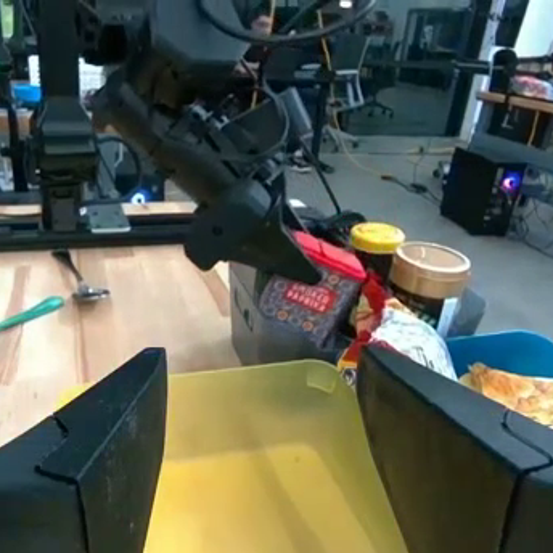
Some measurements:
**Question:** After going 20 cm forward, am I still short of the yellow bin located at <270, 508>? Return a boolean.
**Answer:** False

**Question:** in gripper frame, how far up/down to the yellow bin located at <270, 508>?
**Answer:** Down: 19.2 cm

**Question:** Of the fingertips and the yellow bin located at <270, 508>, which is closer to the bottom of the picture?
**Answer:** The yellow bin located at <270, 508>

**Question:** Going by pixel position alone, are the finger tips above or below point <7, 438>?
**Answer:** Above

